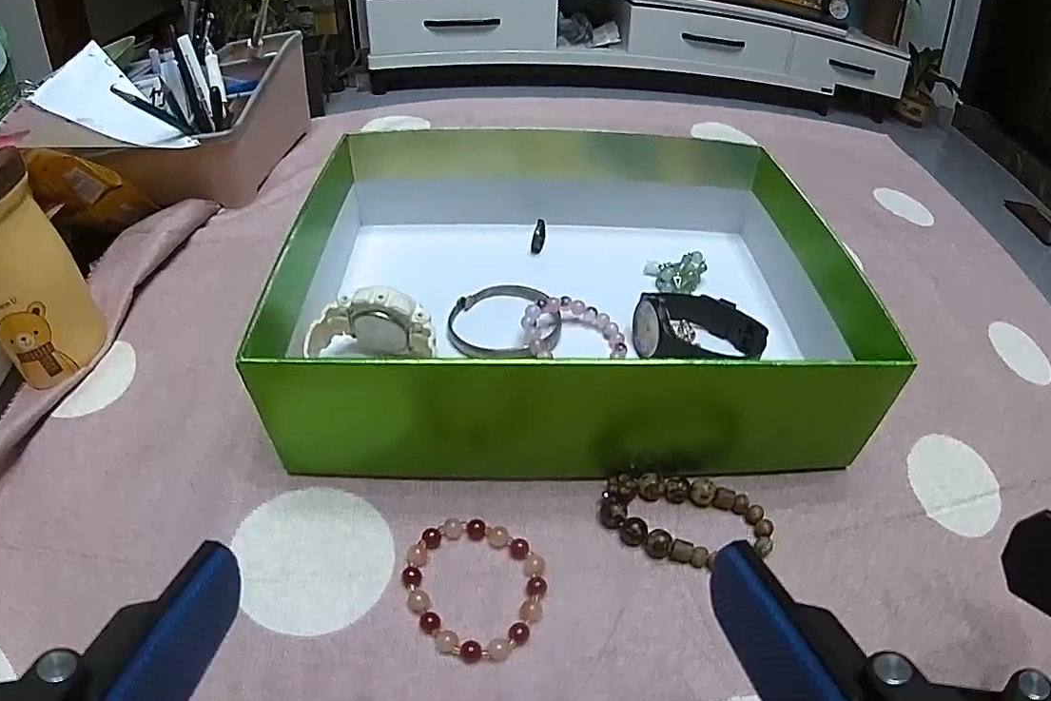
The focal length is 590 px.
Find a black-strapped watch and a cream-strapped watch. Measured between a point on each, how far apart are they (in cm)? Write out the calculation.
Black-strapped watch: pixel (654, 340), depth: about 28.0 cm
Cream-strapped watch: pixel (379, 319), depth: about 27.5 cm
Gap in the image plane: about 13.4 cm
Depth gap = 28.0 - 27.5 = 0.5 cm
Straight-line distance = sqrt(gap in the image plane^2 + depth gap^2) = sqrt(13.4^2 + 0.5^2) = 13.4 cm
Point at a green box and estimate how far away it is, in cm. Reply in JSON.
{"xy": [437, 417], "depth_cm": 22.0}
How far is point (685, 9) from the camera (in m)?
1.52
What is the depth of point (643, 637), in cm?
20.0
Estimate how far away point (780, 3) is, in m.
1.59
